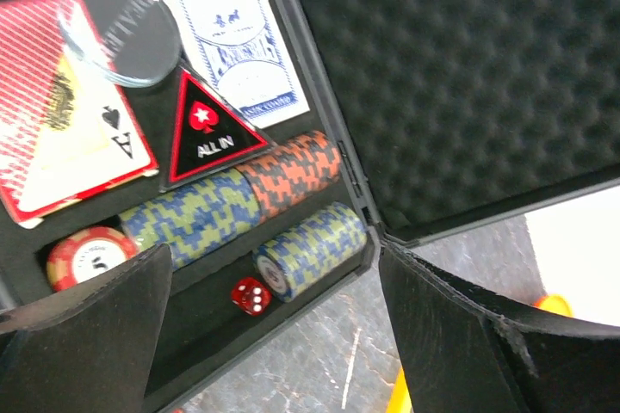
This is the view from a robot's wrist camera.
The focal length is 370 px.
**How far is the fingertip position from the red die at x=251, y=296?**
8.8 centimetres.

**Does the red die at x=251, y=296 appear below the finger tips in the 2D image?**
Yes.

